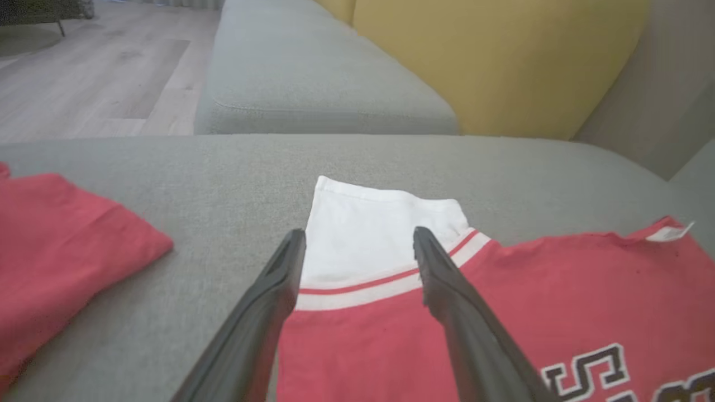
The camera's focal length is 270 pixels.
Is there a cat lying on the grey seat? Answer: No, there is no cat on the seat.
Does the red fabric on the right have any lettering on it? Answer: Yes, there is white lettering with dark outlines on it.
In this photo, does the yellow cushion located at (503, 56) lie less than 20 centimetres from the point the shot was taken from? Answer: no
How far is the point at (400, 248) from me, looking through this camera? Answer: roughly 21.0 centimetres
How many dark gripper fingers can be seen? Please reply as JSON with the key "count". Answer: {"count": 2}
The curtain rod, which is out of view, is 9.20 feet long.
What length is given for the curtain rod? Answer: 9.20 feet
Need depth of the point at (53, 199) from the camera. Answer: roughly 14.7 centimetres
